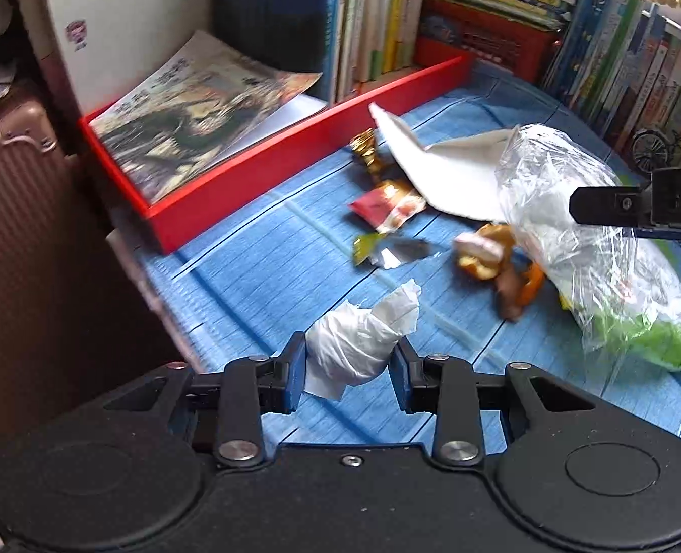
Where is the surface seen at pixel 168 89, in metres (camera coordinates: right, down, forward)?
(-0.215, -0.226, 0.386)

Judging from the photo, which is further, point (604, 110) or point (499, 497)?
point (604, 110)

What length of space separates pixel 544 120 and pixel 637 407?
0.408m

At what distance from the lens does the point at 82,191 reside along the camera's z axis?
1.451 feet

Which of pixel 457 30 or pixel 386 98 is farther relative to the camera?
pixel 457 30

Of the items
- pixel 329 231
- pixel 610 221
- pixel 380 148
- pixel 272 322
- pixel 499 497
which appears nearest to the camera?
pixel 499 497

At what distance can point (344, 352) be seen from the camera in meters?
0.134

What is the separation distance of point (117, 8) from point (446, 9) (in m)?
0.479

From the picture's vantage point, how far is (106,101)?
0.392 meters

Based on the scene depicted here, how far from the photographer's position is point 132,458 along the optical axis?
0.054 meters

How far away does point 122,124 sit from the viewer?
35.9cm

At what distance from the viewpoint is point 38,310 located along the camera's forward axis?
1.534 ft

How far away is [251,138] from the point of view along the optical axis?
32.2 centimetres

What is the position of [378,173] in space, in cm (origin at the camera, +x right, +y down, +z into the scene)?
(3.6, -9.9, 35.0)

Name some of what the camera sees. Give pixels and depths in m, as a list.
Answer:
- red tray [252, 175]: 0.320 m
- toy bicycle [653, 147]: 0.389 m
- blue tablecloth [263, 276]: 0.295 m
- red wrapper [387, 205]: 0.324 m
- red basket [484, 34]: 0.456 m
- magazine [186, 124]: 0.337 m

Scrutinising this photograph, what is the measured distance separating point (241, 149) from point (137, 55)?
0.261 meters

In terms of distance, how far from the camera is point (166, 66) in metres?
0.408

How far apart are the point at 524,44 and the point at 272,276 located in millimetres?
478
